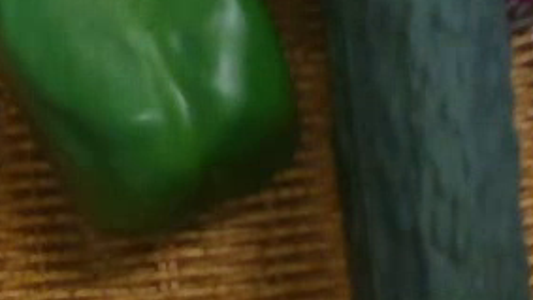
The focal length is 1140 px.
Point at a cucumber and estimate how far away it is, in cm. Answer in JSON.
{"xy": [437, 246], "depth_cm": 20.5}
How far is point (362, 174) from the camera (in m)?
0.215
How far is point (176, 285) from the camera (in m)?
0.292
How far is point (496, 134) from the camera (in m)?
0.211
